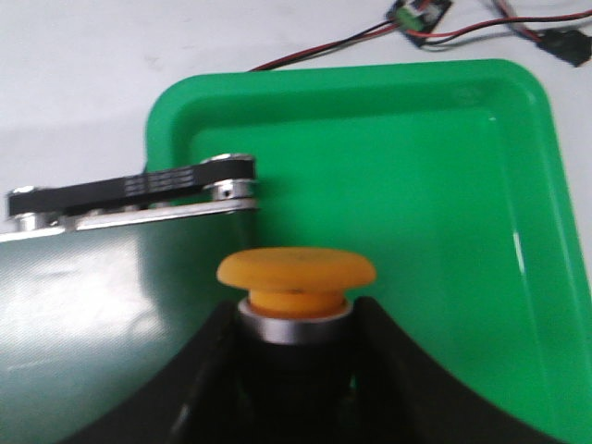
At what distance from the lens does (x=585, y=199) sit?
1.069 feet

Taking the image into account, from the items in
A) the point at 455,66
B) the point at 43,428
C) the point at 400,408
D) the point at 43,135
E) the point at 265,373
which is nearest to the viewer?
the point at 400,408

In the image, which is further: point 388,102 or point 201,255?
point 388,102

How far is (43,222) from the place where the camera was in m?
0.215

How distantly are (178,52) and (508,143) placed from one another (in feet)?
0.752

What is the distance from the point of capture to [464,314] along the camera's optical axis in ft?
0.972

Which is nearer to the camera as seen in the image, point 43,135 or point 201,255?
point 201,255

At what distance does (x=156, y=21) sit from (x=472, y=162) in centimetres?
23.0

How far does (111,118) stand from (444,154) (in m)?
0.218

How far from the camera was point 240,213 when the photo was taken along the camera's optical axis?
21.4 cm

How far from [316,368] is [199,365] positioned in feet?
0.085

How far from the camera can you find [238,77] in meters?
0.265

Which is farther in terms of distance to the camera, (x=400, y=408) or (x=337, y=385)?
(x=337, y=385)

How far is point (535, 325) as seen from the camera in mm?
303

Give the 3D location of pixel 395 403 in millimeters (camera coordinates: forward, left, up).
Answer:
(73, -16, -31)

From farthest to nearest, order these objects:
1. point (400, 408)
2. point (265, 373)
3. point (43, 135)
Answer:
1. point (43, 135)
2. point (265, 373)
3. point (400, 408)

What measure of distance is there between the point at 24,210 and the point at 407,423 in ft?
0.685

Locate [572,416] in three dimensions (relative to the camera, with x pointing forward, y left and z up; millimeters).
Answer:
(281, -171, -126)

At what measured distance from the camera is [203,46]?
29.5cm

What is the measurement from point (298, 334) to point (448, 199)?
0.243m

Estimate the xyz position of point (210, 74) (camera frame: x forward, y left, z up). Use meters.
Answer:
(0.263, 0.047, 0.079)

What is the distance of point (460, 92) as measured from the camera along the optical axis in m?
0.305

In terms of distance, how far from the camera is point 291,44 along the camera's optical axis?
0.306m
